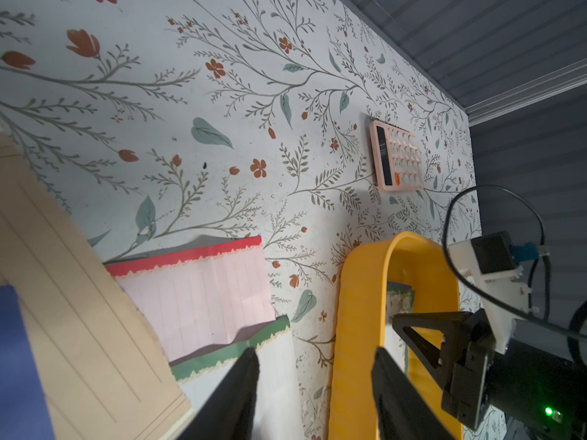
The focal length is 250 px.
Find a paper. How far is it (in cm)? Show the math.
Pixel: (200, 292)
Opposite edges: (183, 251), (202, 348)
Size in the image = sqrt((202 - 183)^2 + (348 - 251)^2) = 99 px
Physical size: about 6.4 cm
Distance from the camera = focal length * physical size / size in the image = 250 * 6.4 / 99 = 16.2 cm
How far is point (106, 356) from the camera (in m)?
0.131
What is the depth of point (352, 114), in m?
0.313
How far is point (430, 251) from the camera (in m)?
0.288
